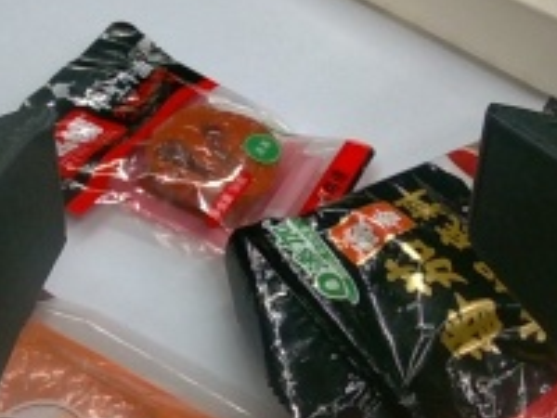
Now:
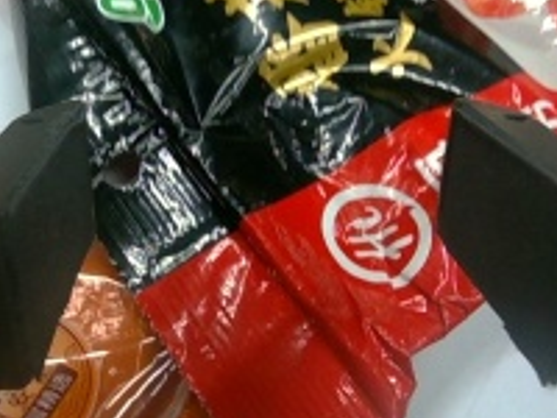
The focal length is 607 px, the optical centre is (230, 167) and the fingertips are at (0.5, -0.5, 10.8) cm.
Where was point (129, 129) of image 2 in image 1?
[352, 389]
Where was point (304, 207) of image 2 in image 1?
out of view
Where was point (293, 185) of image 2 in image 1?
out of view
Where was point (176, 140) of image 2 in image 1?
[390, 397]
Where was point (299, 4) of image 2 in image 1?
[461, 283]
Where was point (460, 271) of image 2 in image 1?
out of view
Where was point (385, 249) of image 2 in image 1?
out of view
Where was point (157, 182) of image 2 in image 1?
out of view
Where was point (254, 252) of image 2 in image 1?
out of view
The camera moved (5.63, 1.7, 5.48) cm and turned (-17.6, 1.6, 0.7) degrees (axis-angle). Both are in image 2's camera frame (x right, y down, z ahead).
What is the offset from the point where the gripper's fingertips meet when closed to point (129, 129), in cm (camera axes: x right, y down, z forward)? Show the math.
Match in image 1: (352, 389)
Lens distortion: small
Corrected for the turn = (352, 389) rotated by (17.6, -1.6, -0.7) degrees = (329, 192)
Disparity in x = 329 - 129 = 200 px
Pixels from centre = 329 - 230 = 99 px
Depth = (focal length × move right - pixels from centre × move ahead) / disparity = (607 × 5.63 - 99 × 5.48) / 200 = (3417.41 - 542.52) / 200 = 2874.89 / 200 = 14.4 cm
Right of the camera = (x - centre x) × depth / focal length = (129 - 230) × 14.4 / 607 = -2.4 cm
Down from the camera = (y - centre y) × depth / focal length = (129 - 167) × 14.4 / 607 = -0.9 cm
From the fingertips = (right, down, depth) - fingertips = (-2.4, -0.9, 14.4) - (0.5, -0.5, 10.8) = (-2.9, -0.4, 3.6) cm
Between the fingers? no
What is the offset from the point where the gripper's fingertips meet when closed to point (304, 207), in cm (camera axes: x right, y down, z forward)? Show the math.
Match in image 1: out of view, so can't triangulate
Depth by eye ≈ 14.1 cm
Right of the camera = (x - centre x) × depth / focal length = (304 - 230) × 14.1 / 607 = 1.7 cm
Down from the camera = (y - centre y) × depth / focal length = (207 - 167) × 14.1 / 607 = 0.9 cm
From the fingertips = (right, down, depth) - fingertips = (1.7, 0.9, 14.1) - (0.5, -0.5, 10.8) = (1.2, 1.4, 3.3) cm
Between the fingers? no
